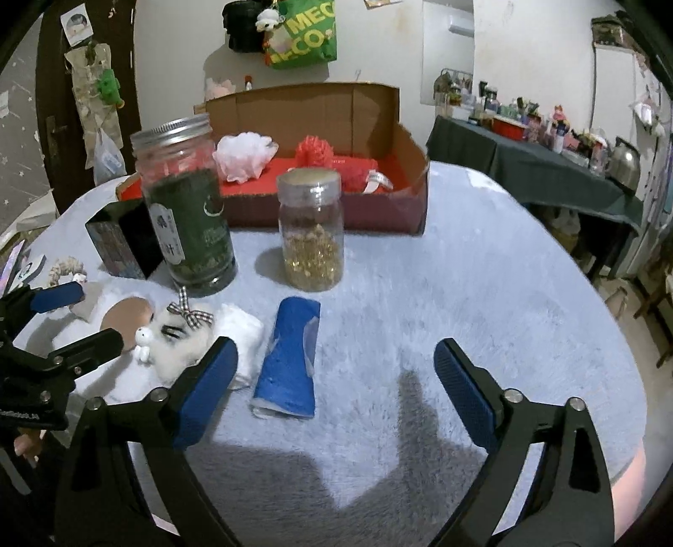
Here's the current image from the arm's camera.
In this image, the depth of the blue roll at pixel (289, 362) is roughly 12.0 cm.
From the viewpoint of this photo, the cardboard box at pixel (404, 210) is 21.6 cm away.
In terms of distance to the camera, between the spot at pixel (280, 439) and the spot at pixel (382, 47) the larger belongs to the spot at pixel (382, 47).
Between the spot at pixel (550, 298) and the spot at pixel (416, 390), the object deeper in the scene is the spot at pixel (550, 298).
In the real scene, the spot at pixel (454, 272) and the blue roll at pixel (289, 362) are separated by 14.8 cm, point to point.
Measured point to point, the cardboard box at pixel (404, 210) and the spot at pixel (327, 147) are 19.2 cm apart.
